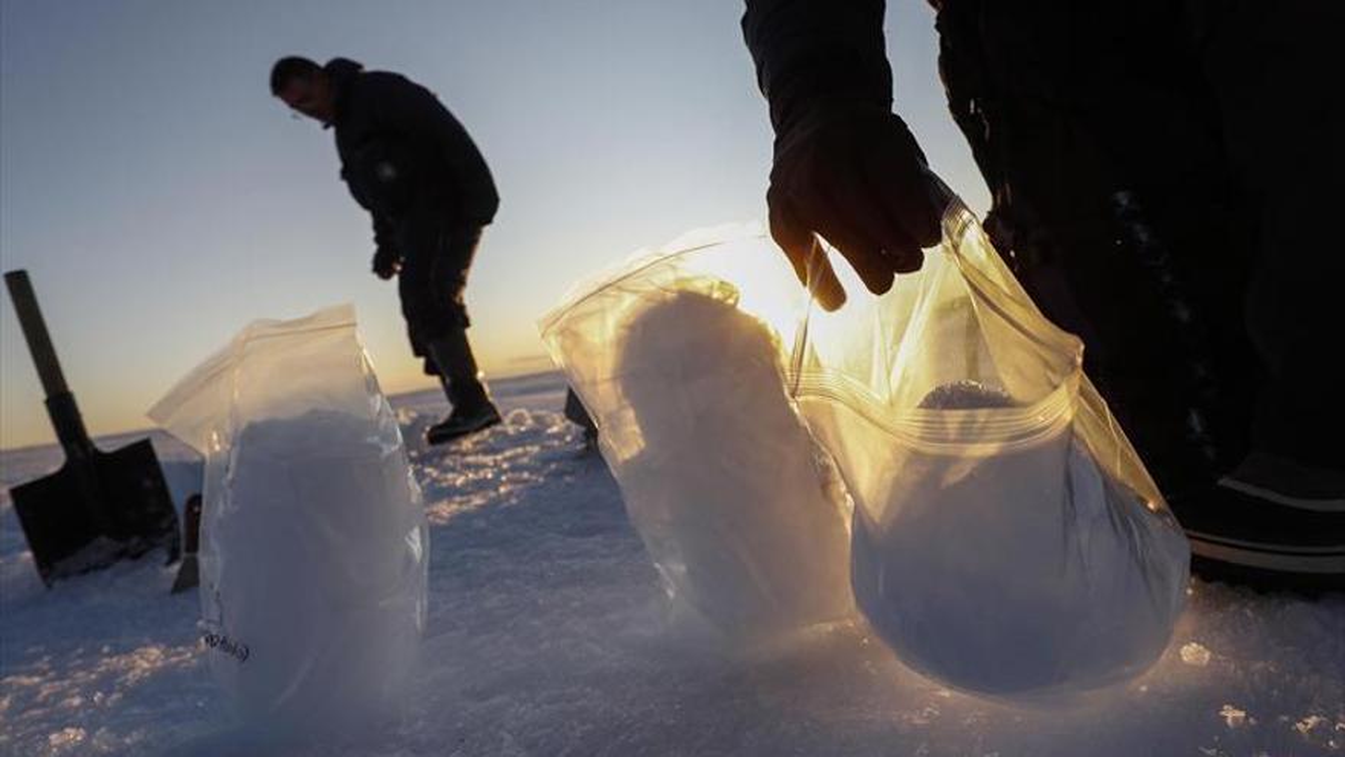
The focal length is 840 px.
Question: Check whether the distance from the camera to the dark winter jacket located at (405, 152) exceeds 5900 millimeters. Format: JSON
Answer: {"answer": false}

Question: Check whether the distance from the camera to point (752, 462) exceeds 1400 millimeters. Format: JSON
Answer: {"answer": false}

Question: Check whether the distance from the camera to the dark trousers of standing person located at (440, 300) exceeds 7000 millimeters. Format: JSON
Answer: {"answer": false}

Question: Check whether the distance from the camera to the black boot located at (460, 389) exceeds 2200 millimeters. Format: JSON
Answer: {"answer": true}

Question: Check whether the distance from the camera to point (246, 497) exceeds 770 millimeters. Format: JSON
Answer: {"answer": true}

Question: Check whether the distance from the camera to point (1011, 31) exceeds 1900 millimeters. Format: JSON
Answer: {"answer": false}

